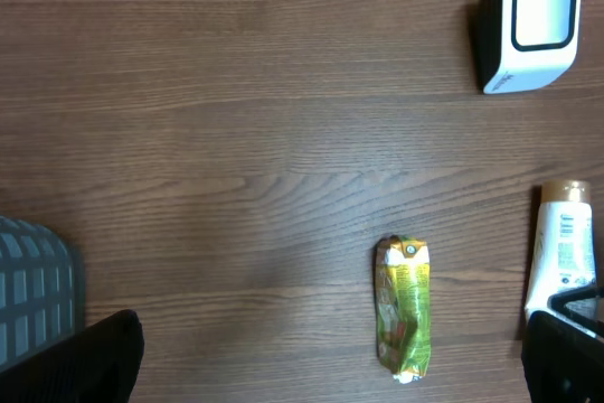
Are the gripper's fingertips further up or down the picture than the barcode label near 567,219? down
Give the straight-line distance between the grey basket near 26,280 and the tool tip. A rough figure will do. 30 cm
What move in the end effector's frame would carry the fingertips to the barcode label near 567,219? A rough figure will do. right: 26 cm; down: 12 cm; forward: 28 cm
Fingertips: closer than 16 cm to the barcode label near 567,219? no
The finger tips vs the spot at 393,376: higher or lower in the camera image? higher
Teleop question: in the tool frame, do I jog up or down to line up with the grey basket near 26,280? down
